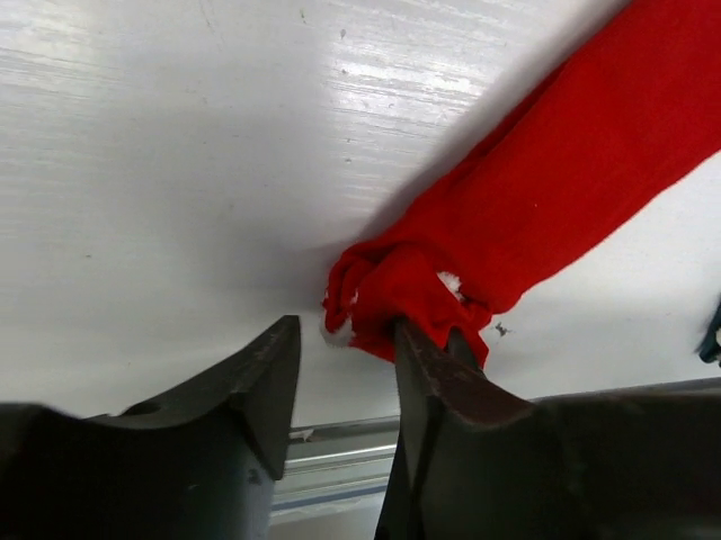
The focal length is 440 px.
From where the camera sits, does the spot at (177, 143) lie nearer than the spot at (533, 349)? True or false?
true
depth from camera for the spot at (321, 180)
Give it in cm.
about 13 centimeters
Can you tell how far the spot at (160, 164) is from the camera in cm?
about 12 centimeters
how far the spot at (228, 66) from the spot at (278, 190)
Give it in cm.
about 4 centimeters
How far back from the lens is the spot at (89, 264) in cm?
about 13 centimeters
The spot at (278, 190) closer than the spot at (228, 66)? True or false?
false
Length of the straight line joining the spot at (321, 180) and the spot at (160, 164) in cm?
about 4 centimeters
